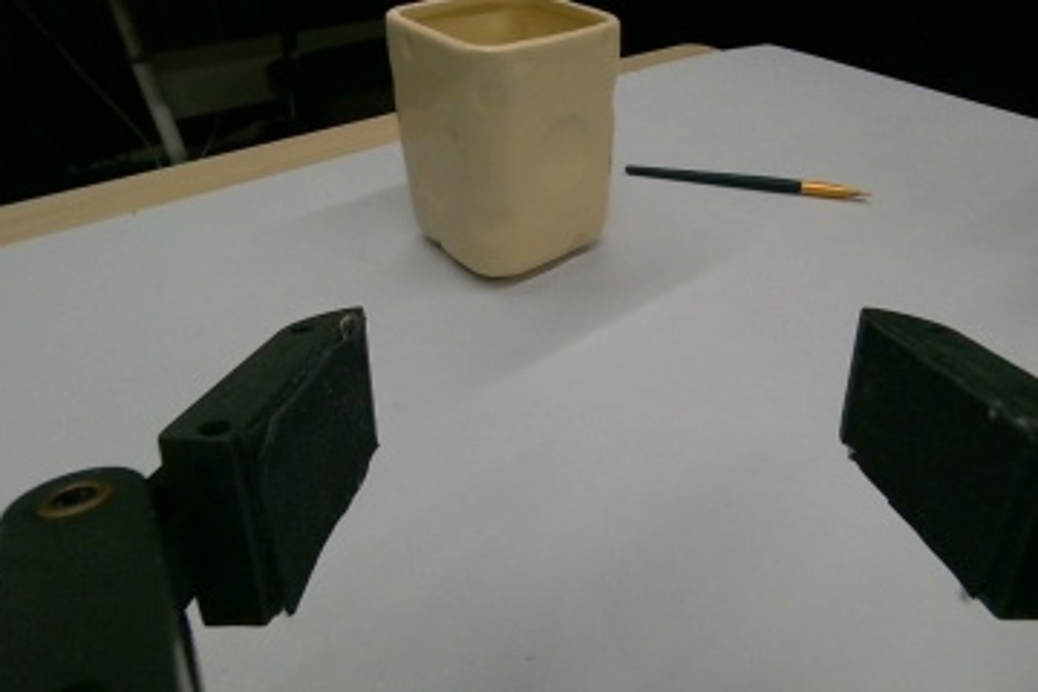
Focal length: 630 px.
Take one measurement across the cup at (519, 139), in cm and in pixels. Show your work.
Actual size ≈ 9.9 cm
Endpoints: (402, 139), (612, 139)
Size in the image = 612 - 402 = 210 px
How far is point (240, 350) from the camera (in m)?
0.268
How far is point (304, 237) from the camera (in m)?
0.338
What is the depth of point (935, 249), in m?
0.350
